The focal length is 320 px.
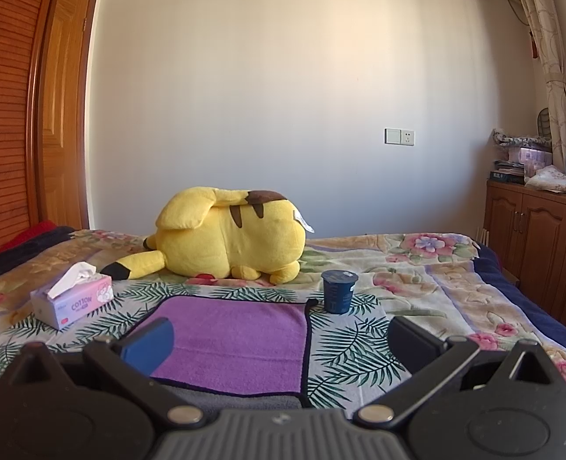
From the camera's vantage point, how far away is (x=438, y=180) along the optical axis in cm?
167.2

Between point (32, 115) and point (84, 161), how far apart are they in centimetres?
106.9

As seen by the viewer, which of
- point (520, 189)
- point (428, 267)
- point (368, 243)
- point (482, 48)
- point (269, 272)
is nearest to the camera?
point (269, 272)

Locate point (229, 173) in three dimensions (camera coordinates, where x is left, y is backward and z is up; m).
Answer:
(0.296, -1.777, 0.316)

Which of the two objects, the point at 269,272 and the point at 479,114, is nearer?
the point at 269,272

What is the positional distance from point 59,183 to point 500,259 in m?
2.511

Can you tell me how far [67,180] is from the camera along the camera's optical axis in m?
1.621

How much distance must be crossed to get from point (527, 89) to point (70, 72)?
9.268ft

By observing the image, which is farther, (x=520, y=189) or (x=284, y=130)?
(x=284, y=130)

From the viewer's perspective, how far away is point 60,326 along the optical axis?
0.443m

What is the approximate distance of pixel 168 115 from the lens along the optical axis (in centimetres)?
172.4

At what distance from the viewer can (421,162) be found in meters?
1.662

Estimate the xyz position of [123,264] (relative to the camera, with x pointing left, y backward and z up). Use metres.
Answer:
(0.372, -0.694, -0.077)

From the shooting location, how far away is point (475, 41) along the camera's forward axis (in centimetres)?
145.1

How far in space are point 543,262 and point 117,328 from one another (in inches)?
61.23

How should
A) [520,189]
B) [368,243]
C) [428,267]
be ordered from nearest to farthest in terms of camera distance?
[428,267] → [368,243] → [520,189]

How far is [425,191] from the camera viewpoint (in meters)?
1.693

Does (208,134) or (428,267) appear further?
(208,134)

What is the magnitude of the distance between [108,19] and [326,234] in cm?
200.9

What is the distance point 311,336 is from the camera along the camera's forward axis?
0.484 meters

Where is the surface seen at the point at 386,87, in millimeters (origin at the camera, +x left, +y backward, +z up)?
(-563, -1593, 782)

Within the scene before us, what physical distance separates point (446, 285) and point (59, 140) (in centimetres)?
198.8

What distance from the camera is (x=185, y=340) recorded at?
45.7 cm
